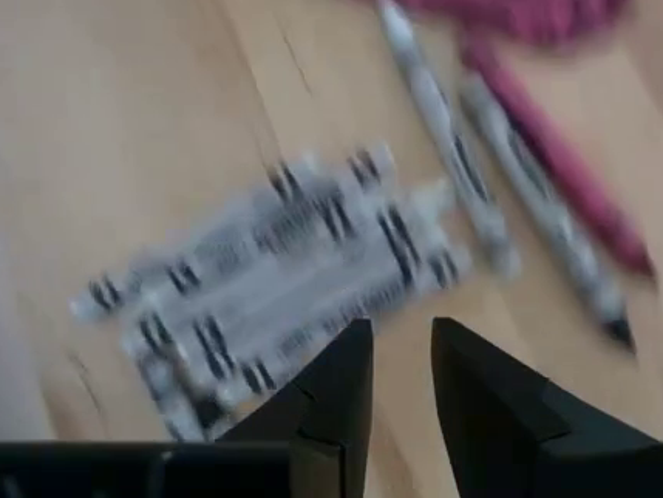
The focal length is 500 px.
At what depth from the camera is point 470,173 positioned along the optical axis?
0.150 meters

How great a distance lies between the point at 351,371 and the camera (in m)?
0.078

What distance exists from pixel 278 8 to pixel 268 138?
43 millimetres

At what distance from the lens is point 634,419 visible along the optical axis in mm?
140

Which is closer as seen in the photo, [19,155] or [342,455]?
[342,455]

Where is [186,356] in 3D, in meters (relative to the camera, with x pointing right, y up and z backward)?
(-0.041, -0.030, -0.144)

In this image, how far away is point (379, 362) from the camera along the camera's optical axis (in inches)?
5.79

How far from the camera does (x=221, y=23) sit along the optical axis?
0.535 feet

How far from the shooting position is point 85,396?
0.499ft

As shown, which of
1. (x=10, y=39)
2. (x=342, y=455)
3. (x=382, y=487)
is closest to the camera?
(x=342, y=455)

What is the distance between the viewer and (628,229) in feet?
0.473

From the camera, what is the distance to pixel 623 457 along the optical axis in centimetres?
4.4

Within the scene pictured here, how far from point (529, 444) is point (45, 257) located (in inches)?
5.88

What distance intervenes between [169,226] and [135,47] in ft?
0.197

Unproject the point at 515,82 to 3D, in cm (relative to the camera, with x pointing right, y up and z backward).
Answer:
(5.7, 5.2, -15.2)

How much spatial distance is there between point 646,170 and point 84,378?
181mm

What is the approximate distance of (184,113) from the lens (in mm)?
160

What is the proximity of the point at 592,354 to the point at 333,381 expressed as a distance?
0.339 ft

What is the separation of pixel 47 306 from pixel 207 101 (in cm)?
8.0

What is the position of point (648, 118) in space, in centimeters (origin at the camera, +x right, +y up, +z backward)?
(9.9, 4.1, -15.0)

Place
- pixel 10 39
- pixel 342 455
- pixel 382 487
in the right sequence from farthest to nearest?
pixel 10 39 → pixel 382 487 → pixel 342 455
